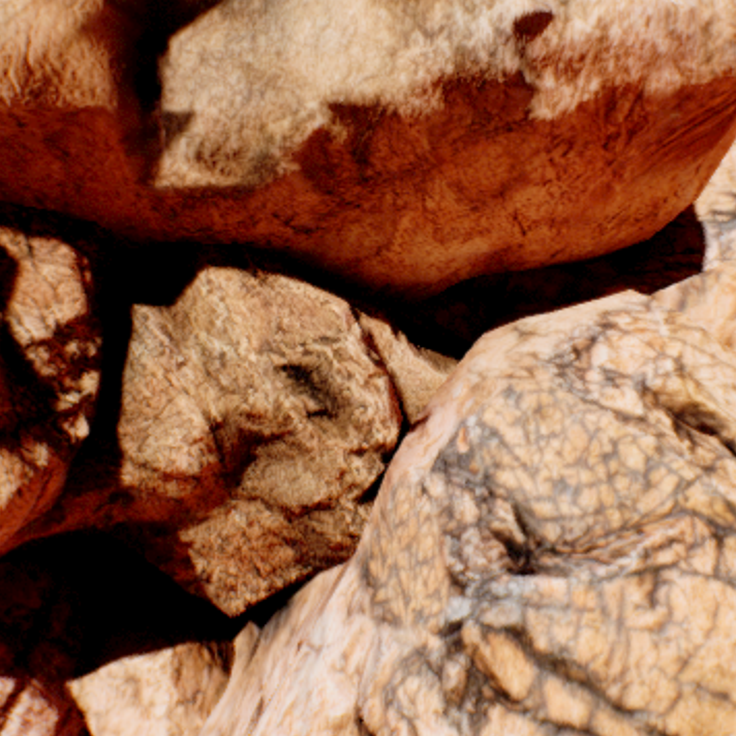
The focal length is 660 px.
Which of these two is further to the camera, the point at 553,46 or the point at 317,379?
the point at 317,379

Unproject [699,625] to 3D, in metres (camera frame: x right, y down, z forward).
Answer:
(3.12, 2.33, 6.52)

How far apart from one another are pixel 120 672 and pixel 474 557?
23.2 ft

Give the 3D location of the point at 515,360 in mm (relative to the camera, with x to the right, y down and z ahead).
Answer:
(1853, -145, 8226)

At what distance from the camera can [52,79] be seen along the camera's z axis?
19.1 ft

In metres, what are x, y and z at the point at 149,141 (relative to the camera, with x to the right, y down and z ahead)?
(-2.26, -2.39, 6.72)

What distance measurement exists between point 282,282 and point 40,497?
3637 millimetres

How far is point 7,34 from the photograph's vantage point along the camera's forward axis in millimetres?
5521

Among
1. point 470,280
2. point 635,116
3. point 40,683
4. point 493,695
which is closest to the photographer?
point 635,116

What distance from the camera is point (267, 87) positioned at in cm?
635

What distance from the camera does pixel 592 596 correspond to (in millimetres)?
6637

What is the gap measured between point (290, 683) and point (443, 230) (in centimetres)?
540

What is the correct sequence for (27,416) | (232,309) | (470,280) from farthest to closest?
(470,280)
(232,309)
(27,416)

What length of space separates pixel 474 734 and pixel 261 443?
4.14 meters

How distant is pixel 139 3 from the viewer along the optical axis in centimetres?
608

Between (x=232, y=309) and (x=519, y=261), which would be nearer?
(x=232, y=309)

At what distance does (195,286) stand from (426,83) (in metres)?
4.13

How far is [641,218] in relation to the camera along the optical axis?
8263 millimetres

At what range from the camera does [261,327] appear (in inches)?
337

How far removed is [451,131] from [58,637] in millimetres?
10429

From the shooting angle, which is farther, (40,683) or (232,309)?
(40,683)

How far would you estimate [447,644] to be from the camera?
23.2 ft

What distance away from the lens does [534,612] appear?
6.64m
